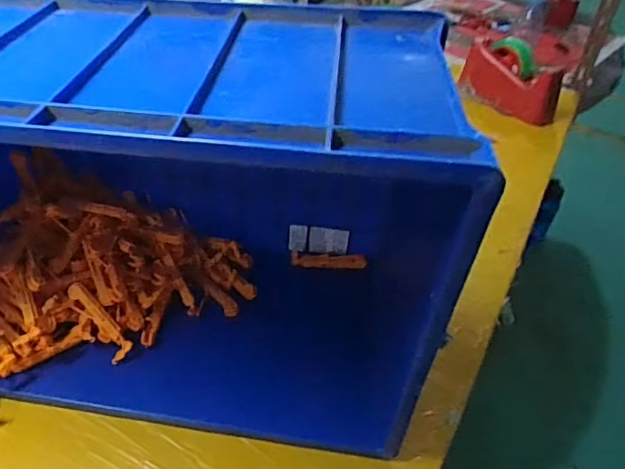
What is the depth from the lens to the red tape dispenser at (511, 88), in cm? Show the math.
Opposite edges: (463, 66), (557, 102)
Actual size across the view ≈ 20.2 cm
Apparent size = √((557 - 463)² + (102 - 66)²) = 101 px
Focal length ≈ 530 px
Distance = focal length · actual size / apparent size = 530 · 20.2 / 101 = 106.0 cm
